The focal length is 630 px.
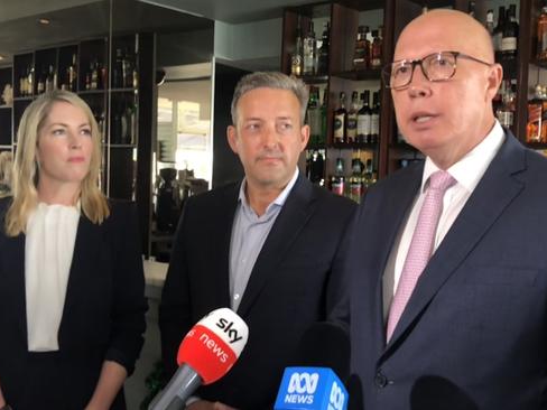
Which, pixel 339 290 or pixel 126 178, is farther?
pixel 126 178

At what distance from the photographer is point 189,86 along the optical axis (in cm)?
484

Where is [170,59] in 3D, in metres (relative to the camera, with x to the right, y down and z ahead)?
(-0.78, -1.10, 4.78)

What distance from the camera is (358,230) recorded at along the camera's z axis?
1.16 meters

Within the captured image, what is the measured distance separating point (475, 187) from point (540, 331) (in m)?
0.23

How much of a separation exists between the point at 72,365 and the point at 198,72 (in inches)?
146

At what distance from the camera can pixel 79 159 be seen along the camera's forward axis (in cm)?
149

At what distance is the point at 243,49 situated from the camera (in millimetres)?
4951

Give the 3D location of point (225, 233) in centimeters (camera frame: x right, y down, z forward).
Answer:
(-12, 7, 153)

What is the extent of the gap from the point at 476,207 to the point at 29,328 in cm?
104

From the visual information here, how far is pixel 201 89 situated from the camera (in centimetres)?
489

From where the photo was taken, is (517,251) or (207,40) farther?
(207,40)

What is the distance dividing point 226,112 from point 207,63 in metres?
0.41

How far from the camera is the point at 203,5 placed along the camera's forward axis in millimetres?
4521

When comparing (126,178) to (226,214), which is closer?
(226,214)

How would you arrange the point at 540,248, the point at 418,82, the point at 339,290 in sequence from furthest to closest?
the point at 339,290 > the point at 418,82 > the point at 540,248

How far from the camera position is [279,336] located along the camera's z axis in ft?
4.57

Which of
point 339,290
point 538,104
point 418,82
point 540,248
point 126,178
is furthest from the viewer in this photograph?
point 126,178

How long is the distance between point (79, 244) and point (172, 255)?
234mm

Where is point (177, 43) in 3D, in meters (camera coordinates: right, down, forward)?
(-0.73, -1.23, 4.81)

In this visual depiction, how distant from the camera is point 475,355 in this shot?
874 millimetres

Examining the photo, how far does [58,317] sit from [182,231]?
1.16 ft

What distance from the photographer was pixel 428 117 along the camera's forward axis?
38.9 inches
